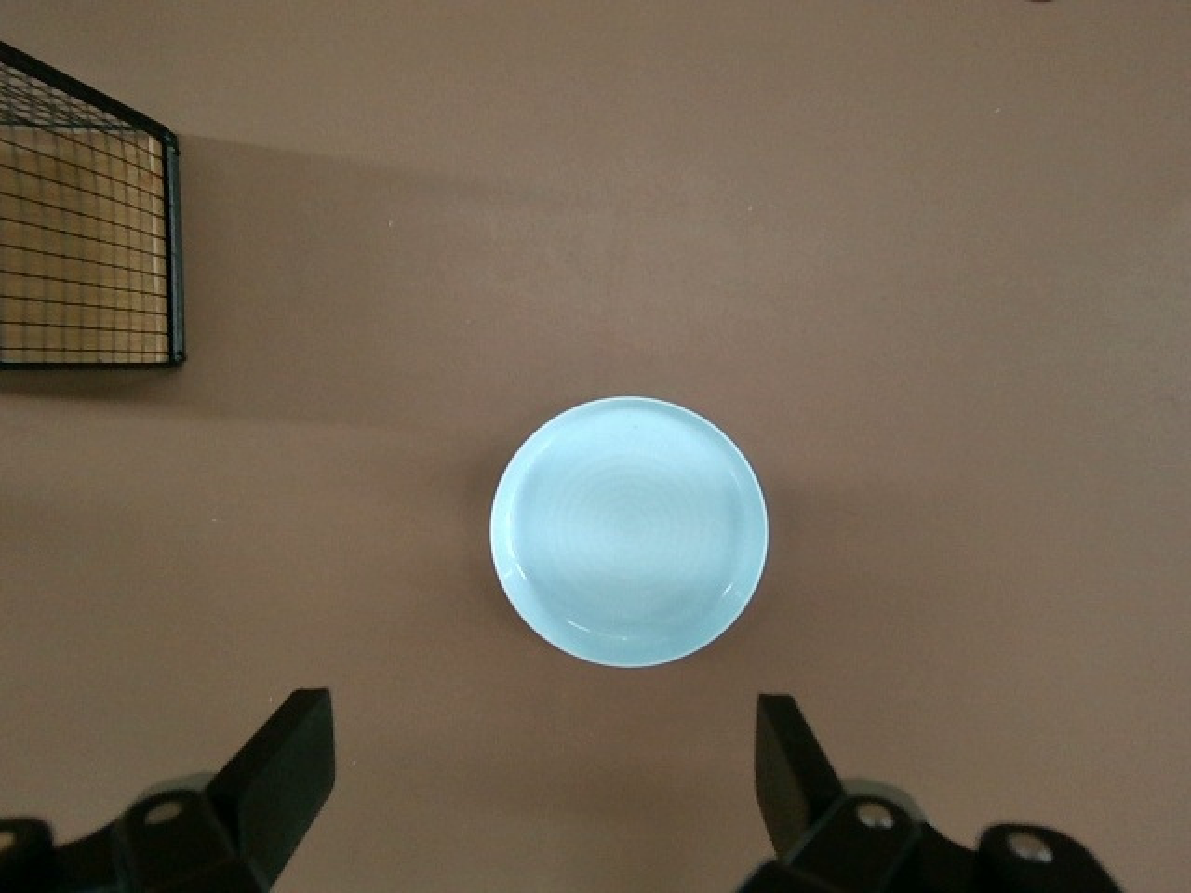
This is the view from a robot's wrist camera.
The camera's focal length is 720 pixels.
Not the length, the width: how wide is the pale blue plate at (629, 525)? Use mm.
It's about 184 millimetres across.

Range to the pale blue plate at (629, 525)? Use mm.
That's 496 millimetres.

